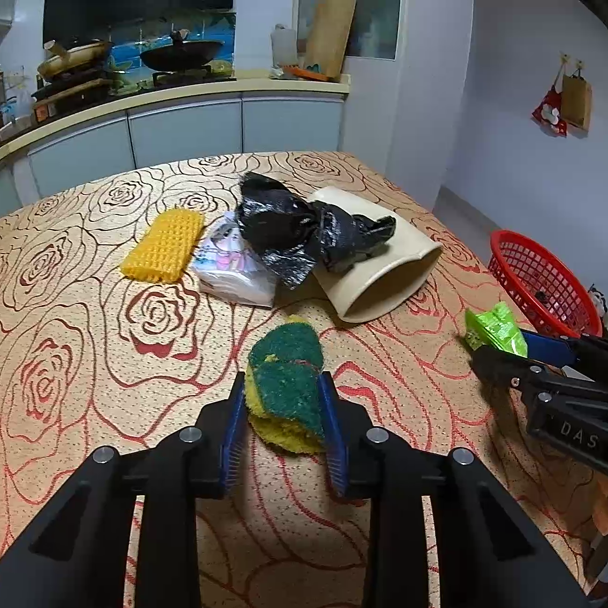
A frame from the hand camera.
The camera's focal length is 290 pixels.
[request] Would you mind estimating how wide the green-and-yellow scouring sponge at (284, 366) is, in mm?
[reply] 29
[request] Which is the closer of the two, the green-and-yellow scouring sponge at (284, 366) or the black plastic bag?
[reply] green-and-yellow scouring sponge
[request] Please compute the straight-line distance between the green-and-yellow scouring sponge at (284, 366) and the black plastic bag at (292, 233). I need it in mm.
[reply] 68
